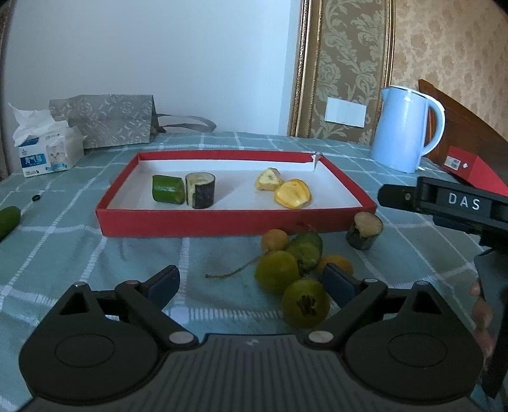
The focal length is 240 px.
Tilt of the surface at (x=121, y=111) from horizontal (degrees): 88
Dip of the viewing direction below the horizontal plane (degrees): 29
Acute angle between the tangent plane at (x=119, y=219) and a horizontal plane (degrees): 87
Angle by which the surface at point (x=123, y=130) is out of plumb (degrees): 33
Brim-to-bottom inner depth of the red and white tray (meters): 0.031
